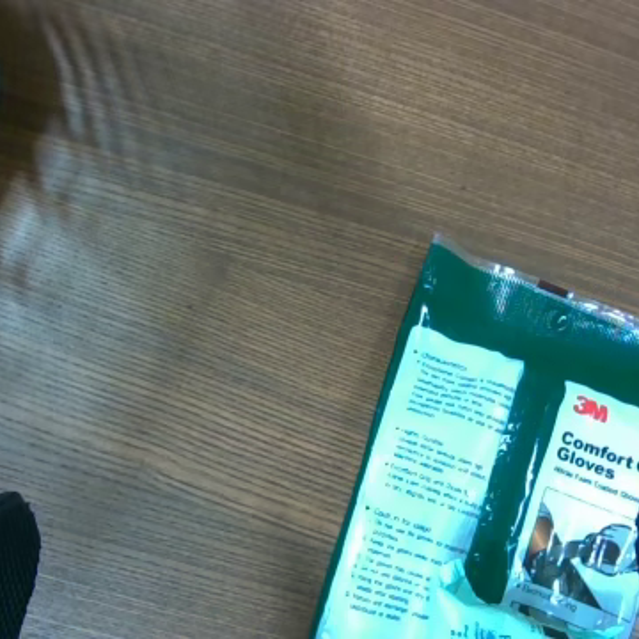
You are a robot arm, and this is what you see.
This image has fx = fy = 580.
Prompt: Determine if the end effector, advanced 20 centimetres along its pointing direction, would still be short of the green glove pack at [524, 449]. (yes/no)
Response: no

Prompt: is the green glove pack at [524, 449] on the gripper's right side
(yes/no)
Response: yes

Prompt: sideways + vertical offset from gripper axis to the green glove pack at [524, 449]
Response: right by 7.7 centimetres and down by 8.1 centimetres

